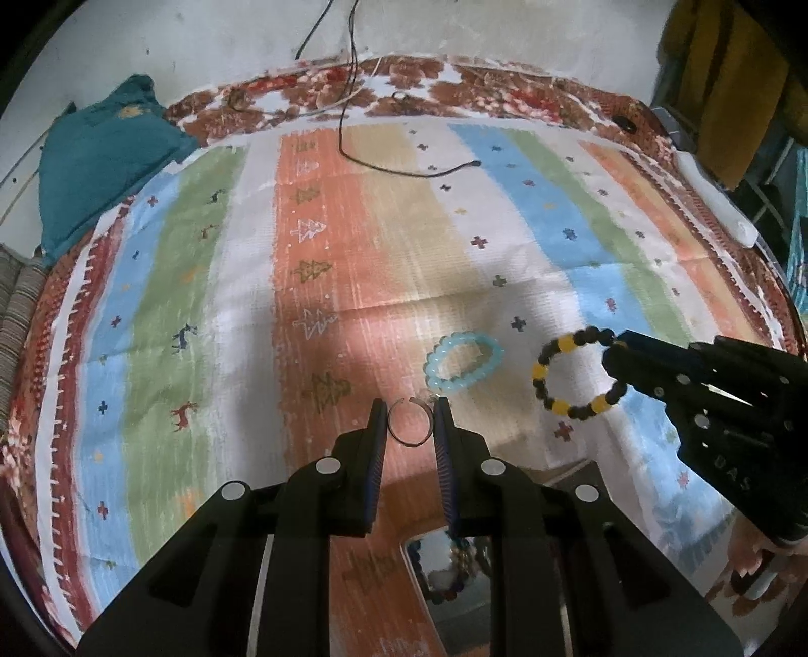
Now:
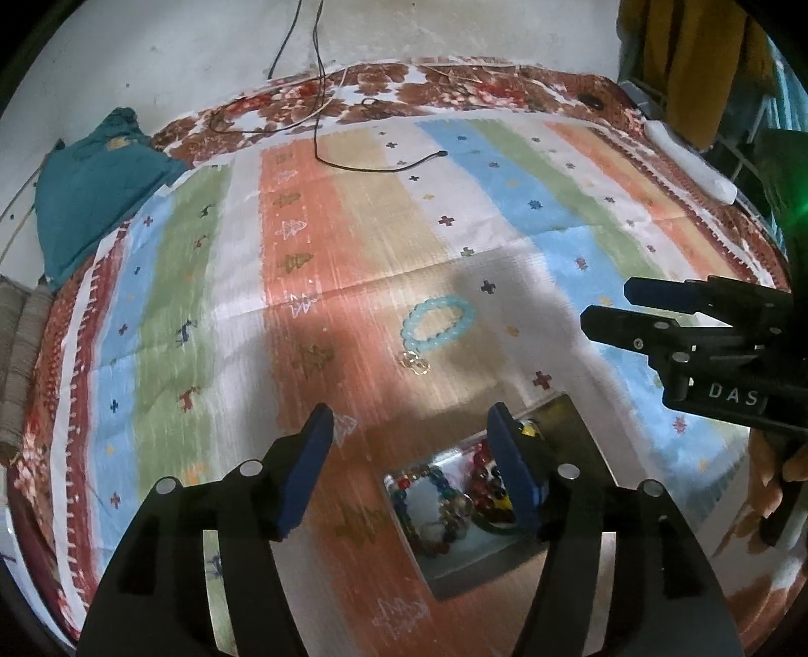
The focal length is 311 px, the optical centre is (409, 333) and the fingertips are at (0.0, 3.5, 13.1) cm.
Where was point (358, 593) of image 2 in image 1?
[361, 632]
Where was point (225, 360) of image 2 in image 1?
[226, 377]
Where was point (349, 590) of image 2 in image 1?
[352, 629]
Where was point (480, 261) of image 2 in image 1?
[512, 294]
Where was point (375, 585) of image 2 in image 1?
[378, 626]
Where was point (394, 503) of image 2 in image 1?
[407, 551]
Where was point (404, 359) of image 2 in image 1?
[426, 399]
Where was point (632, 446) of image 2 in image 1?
[639, 502]
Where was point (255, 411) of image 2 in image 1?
[258, 442]
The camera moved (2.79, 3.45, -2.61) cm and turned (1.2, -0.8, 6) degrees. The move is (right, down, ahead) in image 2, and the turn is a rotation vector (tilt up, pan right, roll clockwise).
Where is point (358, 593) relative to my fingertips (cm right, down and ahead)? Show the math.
In image 1: (361, 632)
Lens distortion: too large to triangulate
Depth ≈ 16.8 cm
Right of the camera ≈ -3.8 cm
Down from the camera ≈ 19.2 cm
Offset = (right, down, depth) - fingertips = (-3.8, 19.2, 16.8) - (0.0, 3.5, 13.1) = (-3.8, 15.7, 3.7) cm
Between the fingers? no
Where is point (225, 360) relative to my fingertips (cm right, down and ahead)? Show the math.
In image 1: (226, 377)
Lens distortion: too large to triangulate
Depth ≈ 26.7 cm
Right of the camera ≈ -18.1 cm
Down from the camera ≈ 2.6 cm
Offset = (right, down, depth) - fingertips = (-18.1, 2.6, 26.7) - (0.0, 3.5, 13.1) = (-18.1, -0.9, 13.6) cm
Between the fingers? no
